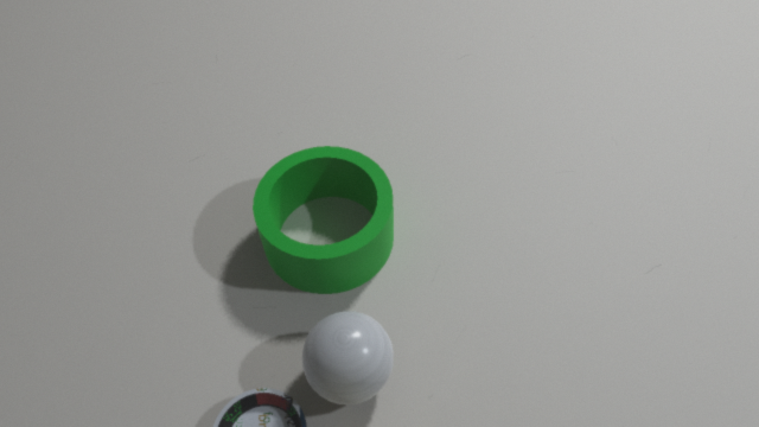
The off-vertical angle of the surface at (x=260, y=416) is 90 degrees.
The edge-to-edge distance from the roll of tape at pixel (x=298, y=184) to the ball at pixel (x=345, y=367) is 0.033 m.
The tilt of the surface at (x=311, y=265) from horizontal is 90 degrees.
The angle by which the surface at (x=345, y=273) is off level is 90 degrees.
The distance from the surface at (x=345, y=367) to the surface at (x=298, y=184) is 0.163 m.
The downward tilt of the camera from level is 54 degrees.
